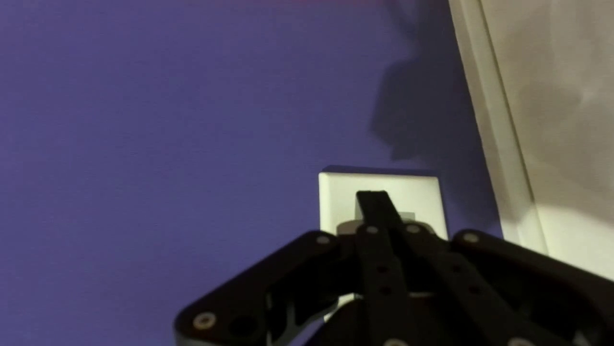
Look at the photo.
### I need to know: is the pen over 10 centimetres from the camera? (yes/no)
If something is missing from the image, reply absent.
absent

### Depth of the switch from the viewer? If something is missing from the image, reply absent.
22.2 centimetres

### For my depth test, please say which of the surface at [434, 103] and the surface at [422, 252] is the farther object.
The surface at [434, 103]

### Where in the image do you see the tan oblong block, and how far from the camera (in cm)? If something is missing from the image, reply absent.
absent

